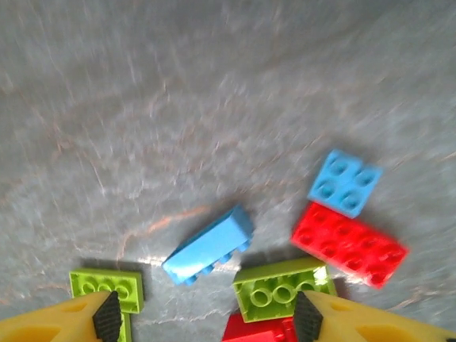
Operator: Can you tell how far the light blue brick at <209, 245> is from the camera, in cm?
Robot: I'd estimate 20.7 centimetres.
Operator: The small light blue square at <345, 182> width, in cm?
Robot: 3.3 centimetres
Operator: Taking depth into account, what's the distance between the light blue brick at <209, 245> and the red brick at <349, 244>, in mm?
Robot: Approximately 89 millimetres.
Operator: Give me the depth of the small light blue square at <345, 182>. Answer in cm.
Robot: Somewhere near 18.8 centimetres.
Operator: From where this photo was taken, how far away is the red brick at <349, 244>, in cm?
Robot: The camera is 19.5 centimetres from the red brick at <349, 244>.
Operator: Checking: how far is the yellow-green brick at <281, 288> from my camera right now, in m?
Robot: Depth: 0.220 metres.
